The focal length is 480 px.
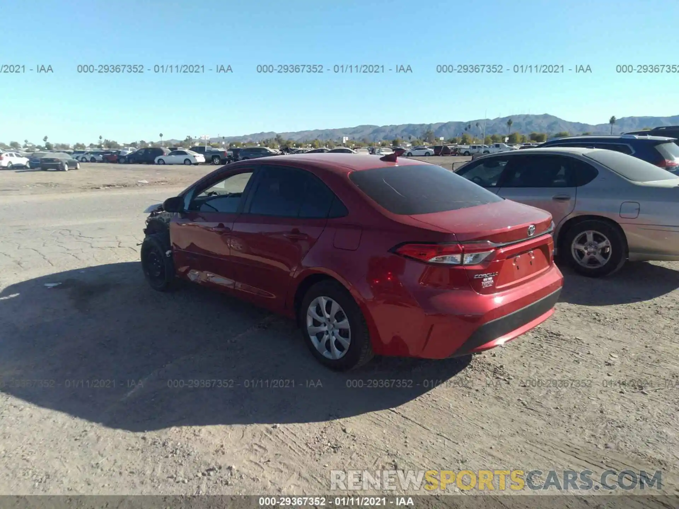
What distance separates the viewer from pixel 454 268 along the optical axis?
315cm

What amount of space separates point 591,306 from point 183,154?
140 ft

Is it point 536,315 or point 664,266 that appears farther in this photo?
point 664,266

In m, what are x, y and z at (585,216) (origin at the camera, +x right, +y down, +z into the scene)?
(3.09, -0.48, 5.96)

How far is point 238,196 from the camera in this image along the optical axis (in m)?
4.77

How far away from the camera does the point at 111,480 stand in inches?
105

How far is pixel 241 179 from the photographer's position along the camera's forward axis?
4816mm

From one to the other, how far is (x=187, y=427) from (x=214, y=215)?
91.2 inches

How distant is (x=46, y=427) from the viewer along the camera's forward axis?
318cm

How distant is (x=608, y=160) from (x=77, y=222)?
34.0 ft

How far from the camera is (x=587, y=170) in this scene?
6.11 m

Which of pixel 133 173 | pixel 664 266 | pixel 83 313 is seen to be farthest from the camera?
pixel 133 173

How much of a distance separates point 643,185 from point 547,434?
3.98 m

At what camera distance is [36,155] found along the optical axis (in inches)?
1444

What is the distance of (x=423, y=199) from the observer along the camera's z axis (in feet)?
12.1

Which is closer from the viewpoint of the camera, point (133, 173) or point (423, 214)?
point (423, 214)

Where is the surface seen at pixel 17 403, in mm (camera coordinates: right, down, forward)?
(-2345, 1089, 3465)

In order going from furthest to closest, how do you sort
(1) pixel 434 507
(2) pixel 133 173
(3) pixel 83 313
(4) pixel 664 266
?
(2) pixel 133 173 → (4) pixel 664 266 → (3) pixel 83 313 → (1) pixel 434 507

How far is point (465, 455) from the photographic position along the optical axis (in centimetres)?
285

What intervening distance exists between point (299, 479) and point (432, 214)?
197 cm

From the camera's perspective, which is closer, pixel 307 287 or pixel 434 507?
pixel 434 507

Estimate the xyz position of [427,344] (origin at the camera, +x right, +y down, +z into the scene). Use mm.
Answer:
(599, 613, 3252)

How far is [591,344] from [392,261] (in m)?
2.23
